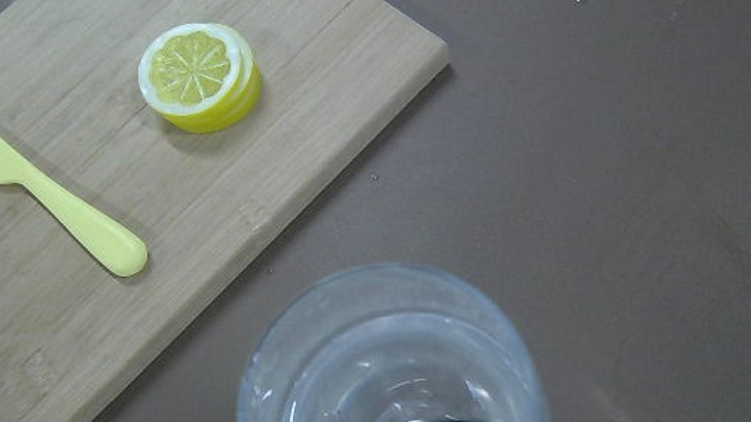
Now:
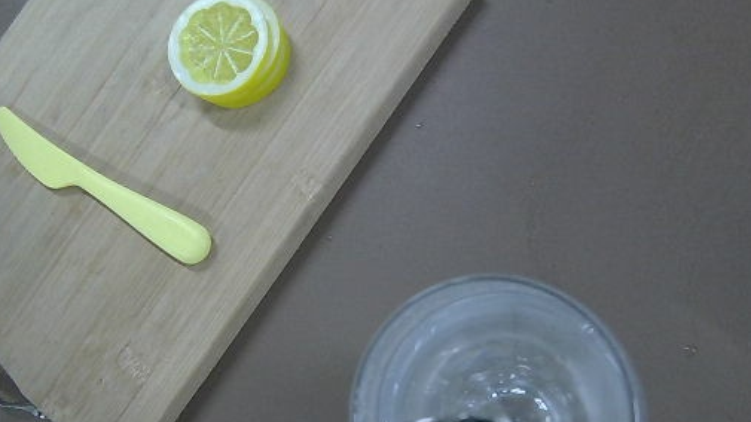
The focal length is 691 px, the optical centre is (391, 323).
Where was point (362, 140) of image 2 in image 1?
[316, 181]
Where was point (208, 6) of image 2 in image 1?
[187, 33]
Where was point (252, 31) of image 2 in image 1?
[225, 62]
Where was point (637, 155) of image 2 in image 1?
[579, 233]
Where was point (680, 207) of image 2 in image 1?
[615, 287]
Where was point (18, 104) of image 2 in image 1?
out of view
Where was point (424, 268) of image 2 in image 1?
hidden
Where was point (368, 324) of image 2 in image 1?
hidden
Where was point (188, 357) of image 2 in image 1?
[100, 371]
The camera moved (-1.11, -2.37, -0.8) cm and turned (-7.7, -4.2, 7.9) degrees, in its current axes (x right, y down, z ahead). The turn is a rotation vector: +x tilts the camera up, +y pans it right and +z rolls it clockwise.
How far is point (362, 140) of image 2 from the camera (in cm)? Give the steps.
Same point in image 1: (316, 181)
Lens distortion: small
Corrected for the turn = (316, 181) rotated by (7.7, 4.2, -7.9) degrees = (339, 91)
Parallax in y = 91 - 140 = -49 px
Pixels from centre = 91 - 323 = -232 px
Depth = (focal length * move down - pixels from centre * move ahead) / parallax = (691 * (-2.37) - (-232) * (-0.8)) / (-49) = (-1637.67 - 185.6) / (-49) = -1823.27 / (-49) = 37.2 cm
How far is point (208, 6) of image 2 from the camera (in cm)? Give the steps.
Same point in image 1: (187, 33)
Lens distortion: small
Corrected for the turn = (187, 33) rotated by (7.7, 4.2, -7.9) degrees = (184, -46)
Parallax in y = -46 - 6 = -52 px
Pixels from centre = -46 - 323 = -369 px
Depth = (focal length * move down - pixels from centre * move ahead) / parallax = (691 * (-2.37) - (-369) * (-0.8)) / (-52) = (-1637.67 - 295.2) / (-52) = -1932.87 / (-52) = 37.2 cm
